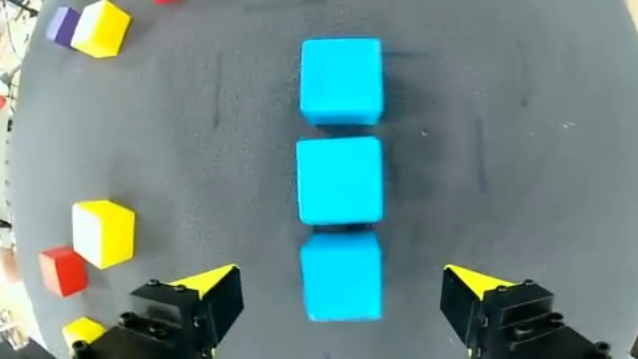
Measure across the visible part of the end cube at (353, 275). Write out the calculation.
Physical size ≈ 3.0 cm
Endpoints: (302, 278), (382, 274)
Size in the image = √((382 - 302)² + (278 - 274)²) = 80 px
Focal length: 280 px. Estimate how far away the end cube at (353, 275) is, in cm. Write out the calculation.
Distance = focal length · physical size / size in the image = 280 · 3.0 / 80 = 10.5 cm
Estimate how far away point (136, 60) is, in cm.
13.1
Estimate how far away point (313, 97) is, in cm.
10.1
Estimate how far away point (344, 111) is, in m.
0.102
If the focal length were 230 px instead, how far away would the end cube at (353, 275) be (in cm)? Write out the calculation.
Distance = focal length · physical size / size in the image = 230 · 3.0 / 80 = 8.6 cm
